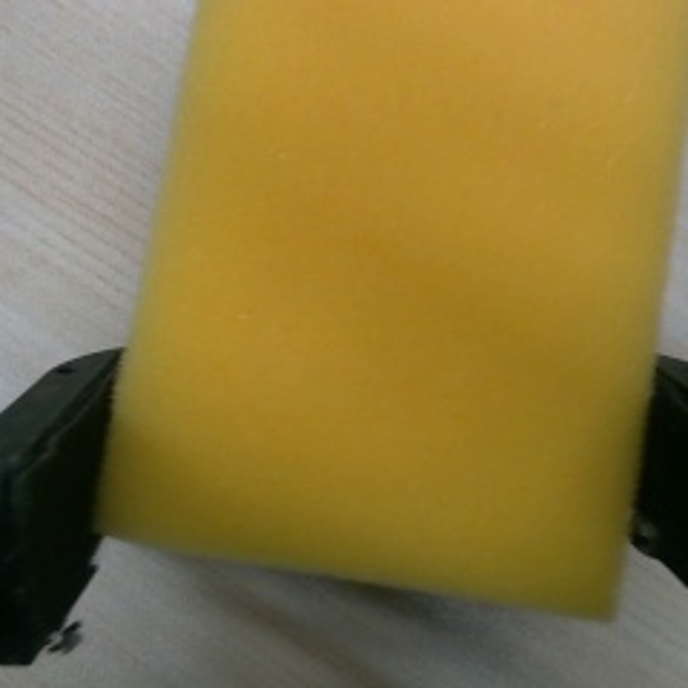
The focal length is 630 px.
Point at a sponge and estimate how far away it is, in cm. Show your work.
Position in the image: (382, 385)
Endpoints: (154, 233), (659, 311)
Span in pixels = sqrt((659 - 154)^2 + (311 - 233)^2) = 511 px
Real span: about 6.4 cm
Distance = focal length * real span / span in pixels = 630 * 6.4 / 511 = 7.9 cm
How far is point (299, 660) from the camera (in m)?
0.11
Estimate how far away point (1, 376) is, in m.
0.11
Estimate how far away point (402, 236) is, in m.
0.08
